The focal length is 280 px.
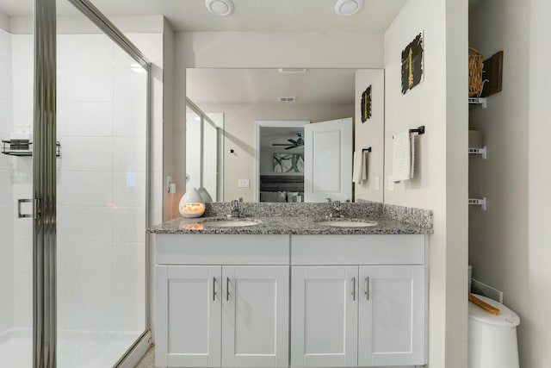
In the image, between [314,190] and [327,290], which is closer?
[327,290]

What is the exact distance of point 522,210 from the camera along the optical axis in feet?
4.93

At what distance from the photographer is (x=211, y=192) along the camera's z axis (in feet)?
7.37

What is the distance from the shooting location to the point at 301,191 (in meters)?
2.22

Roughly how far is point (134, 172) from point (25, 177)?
2.27ft

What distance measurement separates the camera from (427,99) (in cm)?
161

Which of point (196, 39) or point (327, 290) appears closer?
point (327, 290)

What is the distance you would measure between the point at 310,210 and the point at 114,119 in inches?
60.2

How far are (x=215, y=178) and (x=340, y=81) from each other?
125 centimetres

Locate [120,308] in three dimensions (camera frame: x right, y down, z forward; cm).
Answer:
(-105, 84, 192)

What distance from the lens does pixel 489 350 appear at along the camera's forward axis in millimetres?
1406

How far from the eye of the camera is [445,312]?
1.48 m

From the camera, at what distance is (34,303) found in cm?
123

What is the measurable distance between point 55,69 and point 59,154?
0.45 m

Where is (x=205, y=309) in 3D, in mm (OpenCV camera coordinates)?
(-405, 726, 1632)

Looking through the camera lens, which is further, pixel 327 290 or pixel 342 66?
pixel 342 66

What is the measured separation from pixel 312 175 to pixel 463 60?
117cm

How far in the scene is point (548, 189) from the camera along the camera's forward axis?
138 centimetres

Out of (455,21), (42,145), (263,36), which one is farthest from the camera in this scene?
(263,36)

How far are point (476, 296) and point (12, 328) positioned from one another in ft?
8.24

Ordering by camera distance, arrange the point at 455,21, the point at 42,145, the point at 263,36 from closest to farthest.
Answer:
the point at 42,145
the point at 455,21
the point at 263,36

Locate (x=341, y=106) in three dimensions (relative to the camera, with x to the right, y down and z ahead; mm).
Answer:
(521, -613, 2236)

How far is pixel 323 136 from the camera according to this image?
2.23m
